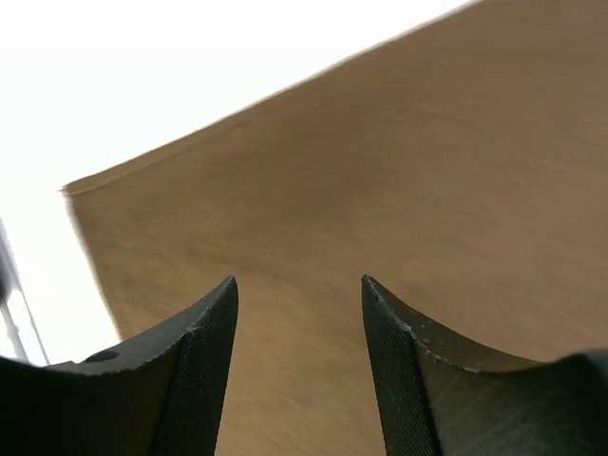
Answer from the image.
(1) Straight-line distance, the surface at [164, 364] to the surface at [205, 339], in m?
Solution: 0.029 m
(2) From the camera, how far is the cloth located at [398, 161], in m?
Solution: 0.254 m
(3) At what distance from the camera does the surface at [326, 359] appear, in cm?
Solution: 24.9 cm
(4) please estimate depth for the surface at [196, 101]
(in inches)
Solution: 10.4 in
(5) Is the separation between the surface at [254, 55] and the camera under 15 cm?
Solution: No
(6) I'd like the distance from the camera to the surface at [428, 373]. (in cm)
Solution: 7.0 cm
